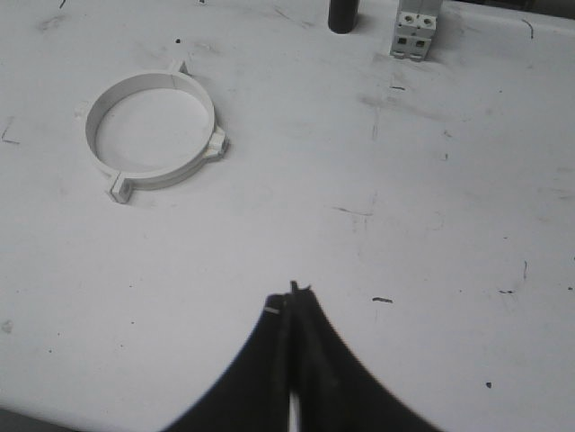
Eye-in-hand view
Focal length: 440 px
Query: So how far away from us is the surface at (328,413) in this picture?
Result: 65 mm.
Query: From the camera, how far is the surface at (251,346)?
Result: 86 mm.
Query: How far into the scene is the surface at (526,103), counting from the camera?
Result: 434 mm.
